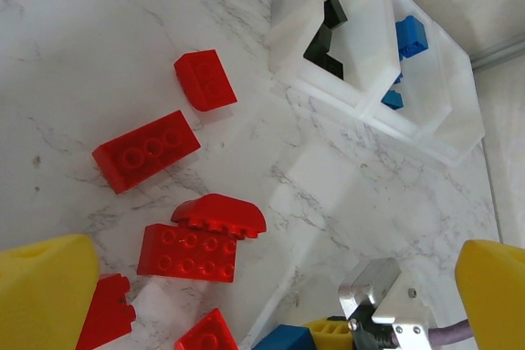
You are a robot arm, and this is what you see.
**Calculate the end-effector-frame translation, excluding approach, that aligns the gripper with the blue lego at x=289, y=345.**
right 10 mm and down 174 mm

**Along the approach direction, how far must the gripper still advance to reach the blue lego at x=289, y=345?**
79 mm

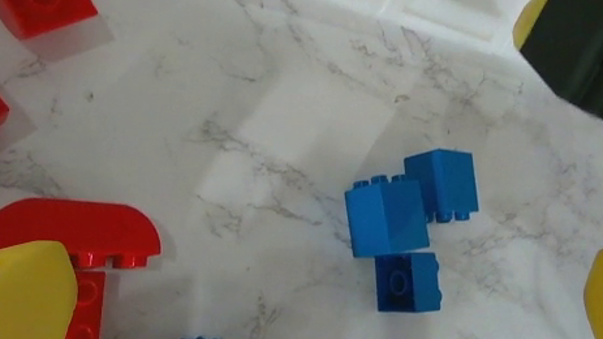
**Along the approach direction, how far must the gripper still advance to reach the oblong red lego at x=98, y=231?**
74 mm

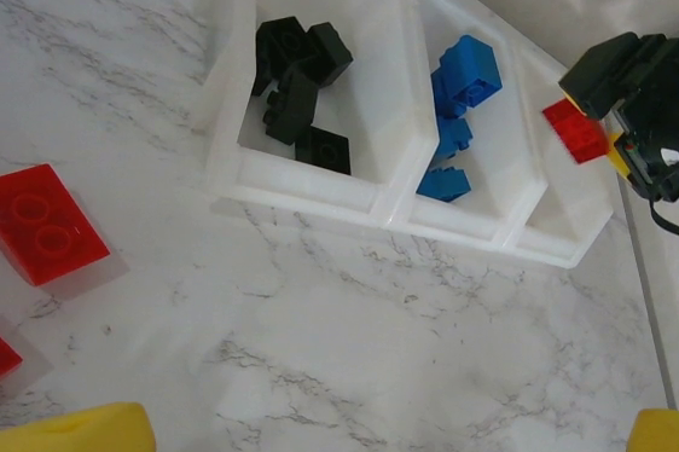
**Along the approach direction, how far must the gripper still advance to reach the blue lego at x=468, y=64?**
331 mm

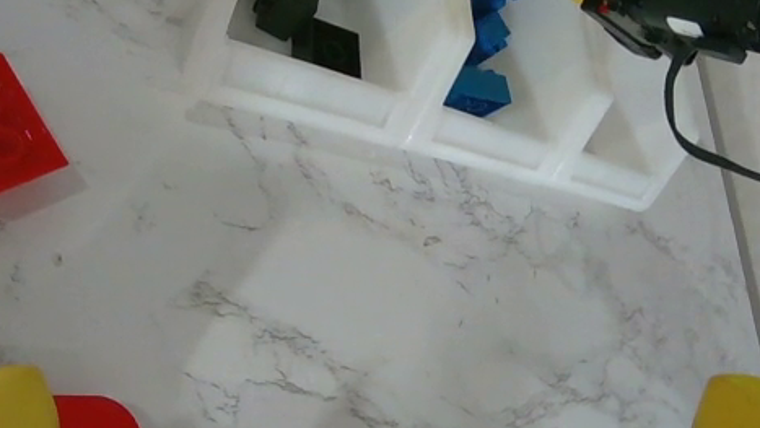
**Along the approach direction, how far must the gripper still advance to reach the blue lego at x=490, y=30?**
343 mm

